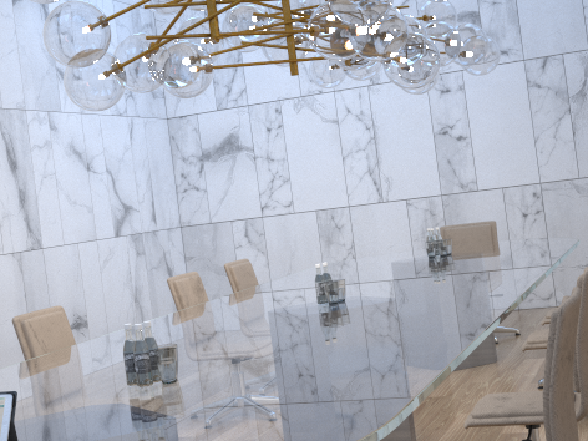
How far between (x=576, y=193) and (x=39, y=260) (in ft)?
17.4

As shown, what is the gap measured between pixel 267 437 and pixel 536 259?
15.3 ft

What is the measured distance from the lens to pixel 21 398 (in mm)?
3834

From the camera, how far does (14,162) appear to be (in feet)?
31.0

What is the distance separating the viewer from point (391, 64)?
17.9 ft

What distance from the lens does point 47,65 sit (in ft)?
33.4

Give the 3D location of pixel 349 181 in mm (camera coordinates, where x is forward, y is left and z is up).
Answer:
(11923, -590, 423)

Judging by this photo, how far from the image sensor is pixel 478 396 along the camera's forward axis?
7.22 meters

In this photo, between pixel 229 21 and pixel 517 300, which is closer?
pixel 517 300

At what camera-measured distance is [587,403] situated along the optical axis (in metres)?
4.36

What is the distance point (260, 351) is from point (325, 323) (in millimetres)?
752

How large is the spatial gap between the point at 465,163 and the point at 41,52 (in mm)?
4453

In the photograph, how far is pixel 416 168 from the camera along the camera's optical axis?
11.7 metres

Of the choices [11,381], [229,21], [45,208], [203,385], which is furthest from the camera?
[45,208]

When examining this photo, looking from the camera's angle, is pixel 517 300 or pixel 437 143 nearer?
pixel 517 300

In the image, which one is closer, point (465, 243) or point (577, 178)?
point (465, 243)

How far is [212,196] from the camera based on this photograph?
12.4 metres

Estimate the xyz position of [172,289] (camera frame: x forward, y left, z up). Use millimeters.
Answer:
(7231, 798, -453)

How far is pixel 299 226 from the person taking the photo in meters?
12.1

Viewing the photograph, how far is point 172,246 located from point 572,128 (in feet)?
14.6

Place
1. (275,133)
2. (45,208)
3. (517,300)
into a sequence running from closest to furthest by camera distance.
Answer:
(517,300)
(45,208)
(275,133)

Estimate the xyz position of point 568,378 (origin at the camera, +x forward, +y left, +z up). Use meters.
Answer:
(3.54, -0.85, -0.49)

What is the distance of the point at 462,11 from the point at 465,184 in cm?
178
